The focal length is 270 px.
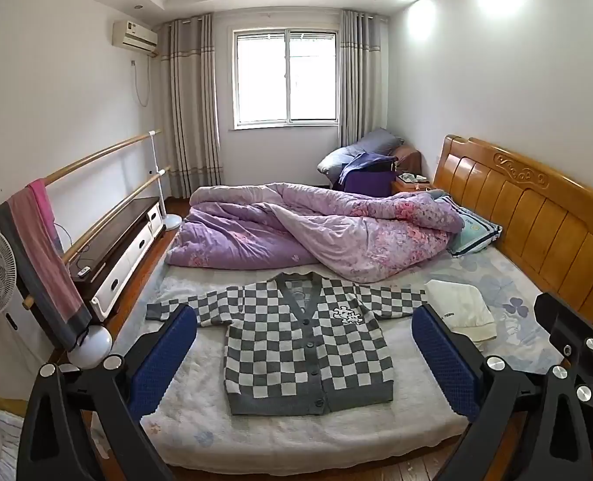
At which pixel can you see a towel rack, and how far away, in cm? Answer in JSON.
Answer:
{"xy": [78, 247], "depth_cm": 125.6}

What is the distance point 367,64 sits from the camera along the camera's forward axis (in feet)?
8.941

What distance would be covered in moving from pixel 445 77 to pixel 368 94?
4.332 ft

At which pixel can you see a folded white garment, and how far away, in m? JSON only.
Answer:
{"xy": [462, 307], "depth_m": 0.814}

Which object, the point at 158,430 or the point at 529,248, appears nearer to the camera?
the point at 158,430

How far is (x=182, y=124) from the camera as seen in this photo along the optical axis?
2869 mm

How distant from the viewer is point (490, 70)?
119.3cm

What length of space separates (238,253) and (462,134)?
1.922m

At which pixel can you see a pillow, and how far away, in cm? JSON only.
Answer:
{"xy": [474, 229], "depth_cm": 133.5}

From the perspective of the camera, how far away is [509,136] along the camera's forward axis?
1.218 meters

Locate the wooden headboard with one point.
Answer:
(536, 211)

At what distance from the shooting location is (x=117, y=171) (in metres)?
2.095

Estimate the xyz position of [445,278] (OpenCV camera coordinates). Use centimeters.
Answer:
(72.6, 19.0, 115.1)

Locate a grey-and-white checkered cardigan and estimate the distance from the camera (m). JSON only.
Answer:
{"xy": [305, 343], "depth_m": 0.873}

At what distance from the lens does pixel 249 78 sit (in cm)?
287.8

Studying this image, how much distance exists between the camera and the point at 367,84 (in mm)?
2864

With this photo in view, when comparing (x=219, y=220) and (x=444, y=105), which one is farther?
(x=444, y=105)

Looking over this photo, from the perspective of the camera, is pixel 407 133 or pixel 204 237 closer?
pixel 204 237

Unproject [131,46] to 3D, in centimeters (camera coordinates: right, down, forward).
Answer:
(-174.0, -198.3, 180.9)

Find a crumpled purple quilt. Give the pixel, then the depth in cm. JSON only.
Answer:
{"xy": [305, 229], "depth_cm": 134.2}

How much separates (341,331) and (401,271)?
1.639 feet

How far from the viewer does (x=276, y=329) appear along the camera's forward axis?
36.76 inches

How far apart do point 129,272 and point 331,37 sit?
3452mm
